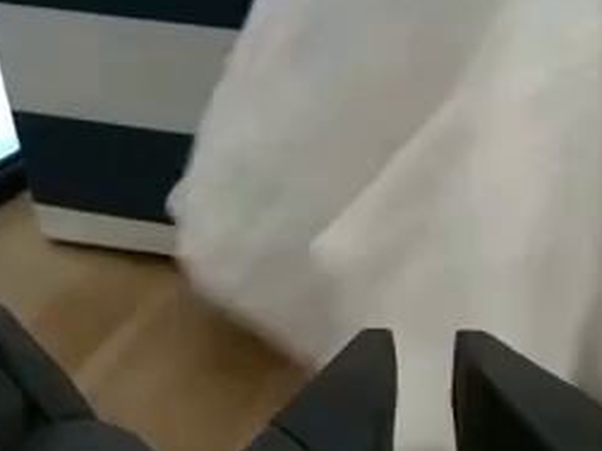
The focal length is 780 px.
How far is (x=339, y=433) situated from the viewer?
0.073 meters

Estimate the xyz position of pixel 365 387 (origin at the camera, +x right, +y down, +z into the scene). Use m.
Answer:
(0.007, 0.018, 0.084)

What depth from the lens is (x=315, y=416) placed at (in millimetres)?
77

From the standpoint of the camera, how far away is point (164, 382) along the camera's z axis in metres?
0.418

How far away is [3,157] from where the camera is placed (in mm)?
571

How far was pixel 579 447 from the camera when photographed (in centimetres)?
6.8

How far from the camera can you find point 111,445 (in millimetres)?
280

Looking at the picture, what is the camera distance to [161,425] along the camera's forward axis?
38.8cm

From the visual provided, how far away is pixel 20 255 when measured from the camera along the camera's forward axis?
51.5 centimetres

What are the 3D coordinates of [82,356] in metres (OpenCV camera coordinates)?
(-0.119, 0.072, 0.432)

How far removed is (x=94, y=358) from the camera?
43.0 cm

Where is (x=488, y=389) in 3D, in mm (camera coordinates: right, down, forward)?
(20, 18, 83)
